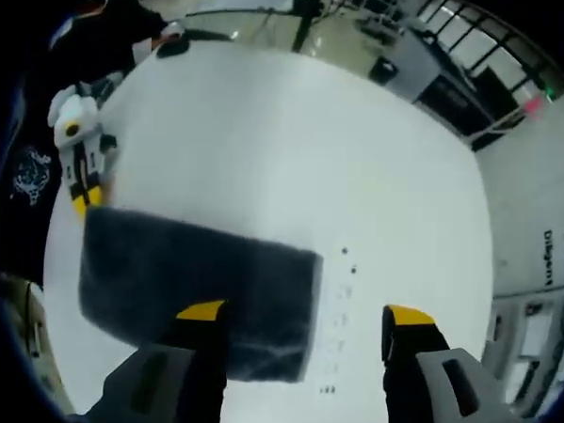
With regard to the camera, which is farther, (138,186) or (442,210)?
(442,210)

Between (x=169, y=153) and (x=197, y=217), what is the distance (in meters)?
0.119

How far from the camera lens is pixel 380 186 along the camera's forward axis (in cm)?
32.6

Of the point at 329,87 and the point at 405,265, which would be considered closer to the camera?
the point at 405,265

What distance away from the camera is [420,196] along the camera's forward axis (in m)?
0.343

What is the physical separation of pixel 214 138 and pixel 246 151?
5.9 centimetres

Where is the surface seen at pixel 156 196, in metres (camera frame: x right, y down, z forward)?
(-0.182, -0.022, 0.248)

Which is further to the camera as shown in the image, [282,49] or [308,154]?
[282,49]

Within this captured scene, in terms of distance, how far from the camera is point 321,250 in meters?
0.271

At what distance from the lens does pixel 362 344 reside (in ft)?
0.780

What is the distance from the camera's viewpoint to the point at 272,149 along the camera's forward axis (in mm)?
304

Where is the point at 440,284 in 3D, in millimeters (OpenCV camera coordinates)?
(321, 150, 294)

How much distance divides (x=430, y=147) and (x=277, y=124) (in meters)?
0.417

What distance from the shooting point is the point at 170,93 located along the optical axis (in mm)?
303

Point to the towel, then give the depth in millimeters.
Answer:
(198,287), 213 millimeters

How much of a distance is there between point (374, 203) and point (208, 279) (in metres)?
0.278

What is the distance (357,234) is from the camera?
289 millimetres

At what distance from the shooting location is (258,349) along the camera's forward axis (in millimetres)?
204
